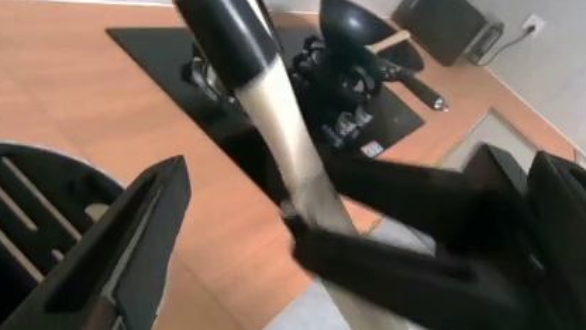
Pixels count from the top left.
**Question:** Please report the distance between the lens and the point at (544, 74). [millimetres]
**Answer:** Its depth is about 1830 millimetres.

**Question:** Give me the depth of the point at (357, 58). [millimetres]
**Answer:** The depth is 979 millimetres.

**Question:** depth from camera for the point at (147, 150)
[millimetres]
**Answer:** Maybe 586 millimetres.

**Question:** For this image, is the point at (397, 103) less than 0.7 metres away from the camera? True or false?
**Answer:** False

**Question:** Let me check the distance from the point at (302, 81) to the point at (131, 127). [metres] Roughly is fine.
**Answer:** Somewhere around 0.47 metres.

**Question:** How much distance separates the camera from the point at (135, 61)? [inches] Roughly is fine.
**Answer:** Depth: 28 inches.

